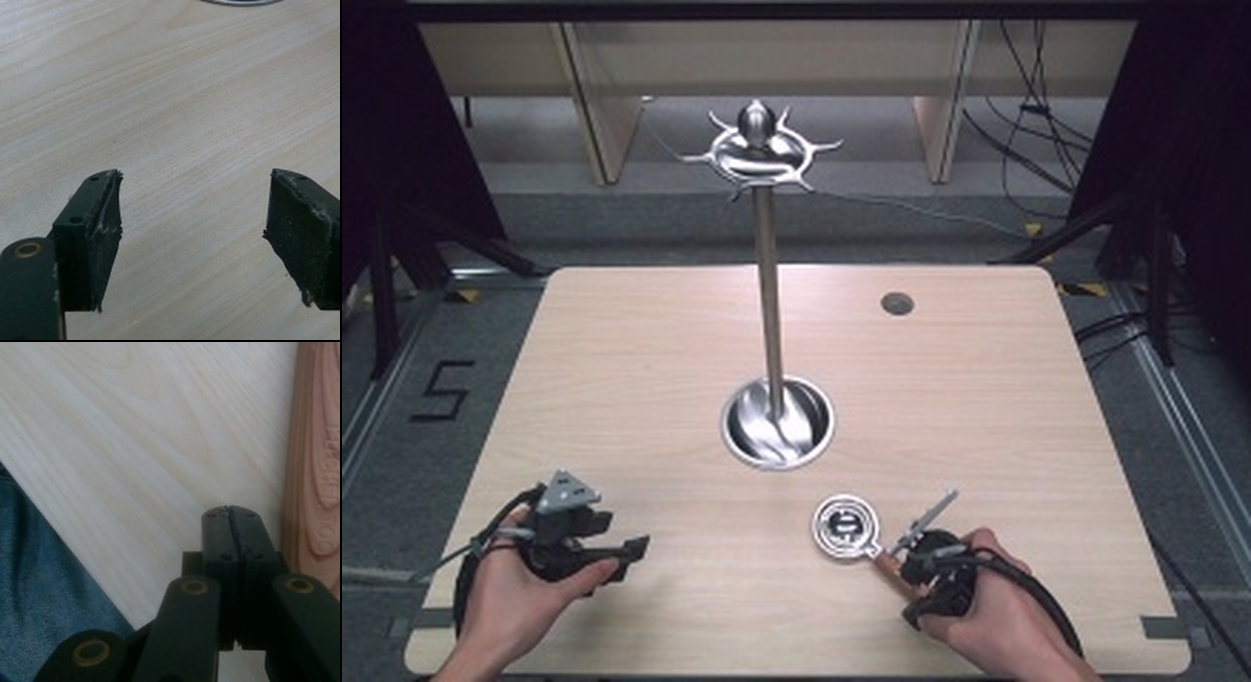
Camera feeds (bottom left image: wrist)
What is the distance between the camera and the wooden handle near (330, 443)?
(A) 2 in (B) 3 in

B

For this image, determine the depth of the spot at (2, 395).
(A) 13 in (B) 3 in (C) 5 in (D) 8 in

C

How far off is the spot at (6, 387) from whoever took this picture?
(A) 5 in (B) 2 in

A

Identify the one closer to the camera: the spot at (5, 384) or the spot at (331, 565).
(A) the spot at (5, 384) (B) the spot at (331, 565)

B

